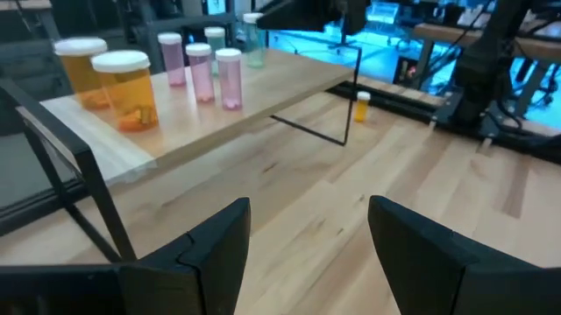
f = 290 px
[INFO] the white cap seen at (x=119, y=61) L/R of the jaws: left
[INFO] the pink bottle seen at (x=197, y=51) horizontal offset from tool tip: left by 10.3 cm
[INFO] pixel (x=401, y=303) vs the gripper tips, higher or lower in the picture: lower
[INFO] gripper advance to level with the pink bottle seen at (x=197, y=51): 22.8 cm
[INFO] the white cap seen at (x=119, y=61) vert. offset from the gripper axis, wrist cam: up by 5.3 cm
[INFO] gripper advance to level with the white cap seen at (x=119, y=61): 15.9 cm
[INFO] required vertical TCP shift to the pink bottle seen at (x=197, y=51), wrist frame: up by 6.2 cm
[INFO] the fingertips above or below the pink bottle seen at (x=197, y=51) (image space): below
